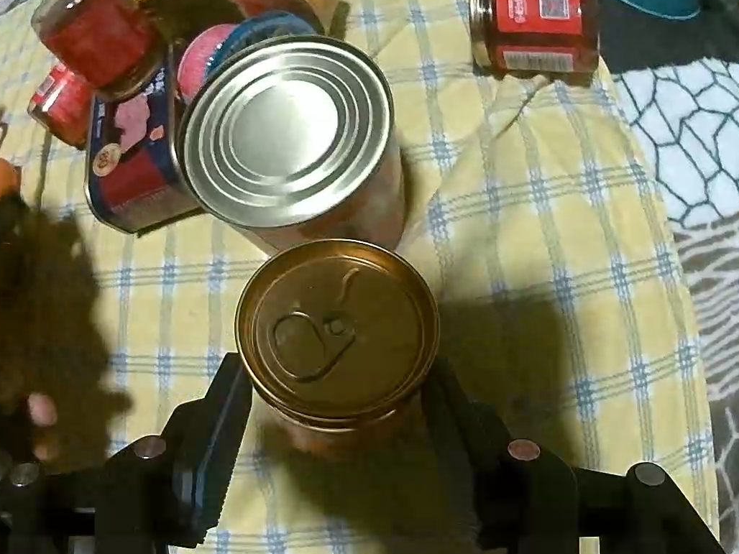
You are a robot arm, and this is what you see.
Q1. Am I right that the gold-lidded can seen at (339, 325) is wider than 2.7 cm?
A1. yes

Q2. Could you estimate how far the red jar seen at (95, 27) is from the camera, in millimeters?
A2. 158 mm

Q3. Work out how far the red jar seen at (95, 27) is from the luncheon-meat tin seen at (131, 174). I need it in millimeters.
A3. 72 mm

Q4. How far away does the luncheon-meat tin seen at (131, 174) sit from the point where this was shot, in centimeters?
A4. 19 cm

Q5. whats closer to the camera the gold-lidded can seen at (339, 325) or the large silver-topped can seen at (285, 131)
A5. the gold-lidded can

